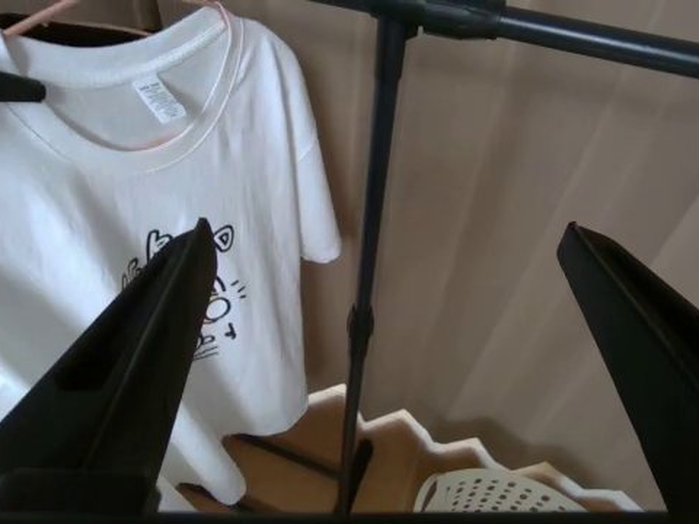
Point 629,139: less than 0.3 m from camera? -> no
Tell me the distance from the camera to point 428,475. I need it in metres. Just the number. -> 1.231
How far back from point 488,121 is point 551,357 along the optical axis? I need it in metres. Just the number. -> 0.234
Length of the straight line joining point 392,37 and point 428,475? I need it in metres. Just the number. -> 1.140
Can you tell how far point 392,37 is from the camera? I need it in metres. Just the number. -> 0.388
Do you think point 261,501 or point 626,141 is closer to the camera? -> point 626,141
